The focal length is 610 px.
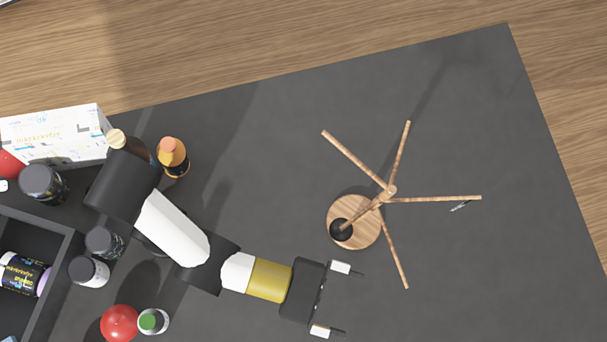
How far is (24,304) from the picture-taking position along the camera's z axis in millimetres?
1226

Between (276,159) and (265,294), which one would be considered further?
(276,159)

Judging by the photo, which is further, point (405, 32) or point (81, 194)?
point (405, 32)

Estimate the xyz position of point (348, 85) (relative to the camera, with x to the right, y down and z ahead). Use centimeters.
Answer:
(10.5, -19.7, 141.3)

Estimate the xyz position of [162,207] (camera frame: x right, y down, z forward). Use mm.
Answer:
(-203, 52, 877)

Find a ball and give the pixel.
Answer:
(338, 233)

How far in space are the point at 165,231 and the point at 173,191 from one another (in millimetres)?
438

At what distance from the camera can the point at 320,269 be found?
3.172 feet

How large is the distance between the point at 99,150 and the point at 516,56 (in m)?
0.989

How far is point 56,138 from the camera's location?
110.0 centimetres

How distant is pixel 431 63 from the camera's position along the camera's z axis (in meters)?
1.448

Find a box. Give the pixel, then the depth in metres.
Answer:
(58, 137), 1.101 metres

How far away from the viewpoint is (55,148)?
1155mm

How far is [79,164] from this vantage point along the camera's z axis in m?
1.281

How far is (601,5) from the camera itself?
244.4 centimetres

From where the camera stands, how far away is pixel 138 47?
2.203m

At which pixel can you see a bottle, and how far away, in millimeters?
[173, 157], 1195 millimeters

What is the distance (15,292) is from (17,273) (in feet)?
0.255

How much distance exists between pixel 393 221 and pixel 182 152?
483mm

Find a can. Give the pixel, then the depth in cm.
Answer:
[105,243], 114.3 cm

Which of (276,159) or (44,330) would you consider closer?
(44,330)
